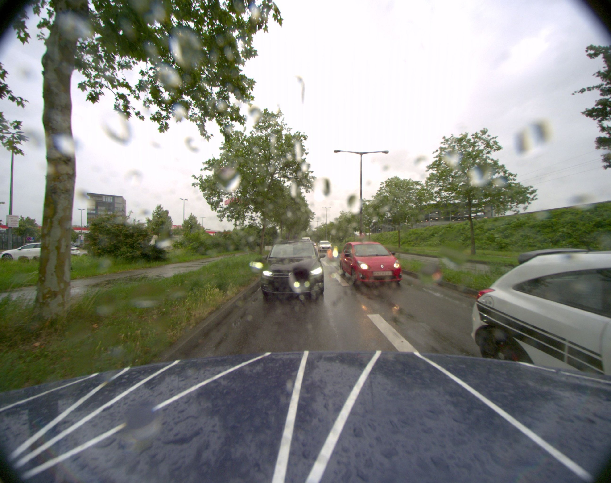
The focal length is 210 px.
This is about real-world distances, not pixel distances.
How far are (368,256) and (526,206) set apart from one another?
17.9 meters

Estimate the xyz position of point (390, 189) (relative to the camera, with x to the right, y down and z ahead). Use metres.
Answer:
(12.52, -8.05, 31.91)

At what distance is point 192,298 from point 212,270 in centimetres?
707

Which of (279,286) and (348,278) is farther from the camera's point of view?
(348,278)

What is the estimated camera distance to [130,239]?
46.0ft

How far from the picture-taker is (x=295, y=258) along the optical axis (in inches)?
345

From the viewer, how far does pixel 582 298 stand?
1.70 m

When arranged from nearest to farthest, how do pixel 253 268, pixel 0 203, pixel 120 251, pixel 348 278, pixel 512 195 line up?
1. pixel 348 278
2. pixel 253 268
3. pixel 120 251
4. pixel 512 195
5. pixel 0 203

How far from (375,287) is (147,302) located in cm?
656

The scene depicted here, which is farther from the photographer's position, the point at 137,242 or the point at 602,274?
the point at 137,242

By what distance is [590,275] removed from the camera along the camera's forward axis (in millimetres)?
1660

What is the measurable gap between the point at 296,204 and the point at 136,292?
27.7 metres

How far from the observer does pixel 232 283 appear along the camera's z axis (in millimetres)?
7325

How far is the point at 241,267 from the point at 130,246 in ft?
27.0

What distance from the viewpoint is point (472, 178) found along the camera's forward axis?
64.8 feet

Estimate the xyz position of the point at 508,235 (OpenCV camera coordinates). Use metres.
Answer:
(27.60, -1.21, 29.37)

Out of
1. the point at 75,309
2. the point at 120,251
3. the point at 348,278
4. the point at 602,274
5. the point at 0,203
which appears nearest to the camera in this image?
the point at 602,274

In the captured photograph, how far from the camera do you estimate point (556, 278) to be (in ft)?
6.34

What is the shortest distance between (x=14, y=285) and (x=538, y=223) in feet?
144

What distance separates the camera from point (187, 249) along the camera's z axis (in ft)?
67.1

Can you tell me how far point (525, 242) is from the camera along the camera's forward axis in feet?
83.8

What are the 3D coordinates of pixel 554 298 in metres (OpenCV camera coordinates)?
(2.12, 0.46, 1.84)
